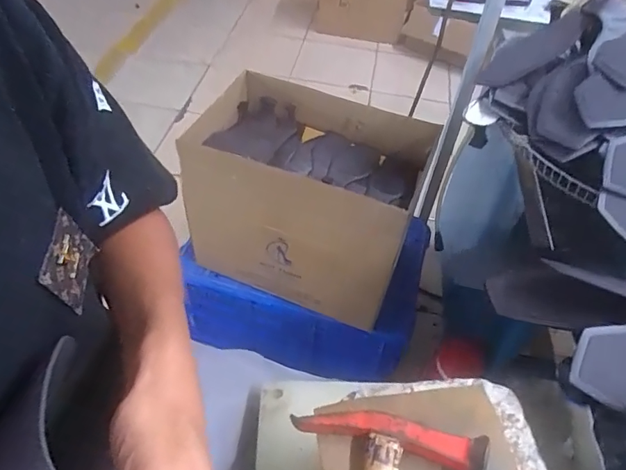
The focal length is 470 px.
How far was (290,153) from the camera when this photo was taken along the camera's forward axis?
989mm

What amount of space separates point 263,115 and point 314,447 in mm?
737

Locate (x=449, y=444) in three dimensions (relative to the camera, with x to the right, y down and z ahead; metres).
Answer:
(0.101, 0.156, 0.350)

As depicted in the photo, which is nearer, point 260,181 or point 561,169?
point 561,169

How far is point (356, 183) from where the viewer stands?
0.970 m

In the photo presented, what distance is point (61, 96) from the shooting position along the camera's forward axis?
0.271m

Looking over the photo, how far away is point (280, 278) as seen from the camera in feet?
3.358

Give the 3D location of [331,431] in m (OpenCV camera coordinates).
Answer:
(0.014, 0.154, 0.370)

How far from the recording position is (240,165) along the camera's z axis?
842mm

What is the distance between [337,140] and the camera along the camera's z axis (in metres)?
1.033

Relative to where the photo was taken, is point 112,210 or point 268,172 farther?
point 268,172

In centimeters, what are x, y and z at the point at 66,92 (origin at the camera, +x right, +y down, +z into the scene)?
(-14.3, -8.3, 27.4)

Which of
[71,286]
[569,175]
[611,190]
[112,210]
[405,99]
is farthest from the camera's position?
[405,99]

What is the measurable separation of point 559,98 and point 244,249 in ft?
2.145

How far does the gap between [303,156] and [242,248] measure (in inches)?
9.21

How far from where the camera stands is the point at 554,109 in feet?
1.815

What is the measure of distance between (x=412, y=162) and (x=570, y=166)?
0.478 m

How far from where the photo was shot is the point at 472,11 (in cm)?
96.7

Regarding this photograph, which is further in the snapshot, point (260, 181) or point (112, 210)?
point (260, 181)

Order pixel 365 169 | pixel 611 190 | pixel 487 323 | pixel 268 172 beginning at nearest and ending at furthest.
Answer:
1. pixel 611 190
2. pixel 268 172
3. pixel 365 169
4. pixel 487 323

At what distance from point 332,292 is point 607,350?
2.062 ft

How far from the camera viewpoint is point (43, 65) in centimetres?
25.6

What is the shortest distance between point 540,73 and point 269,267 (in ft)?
2.047
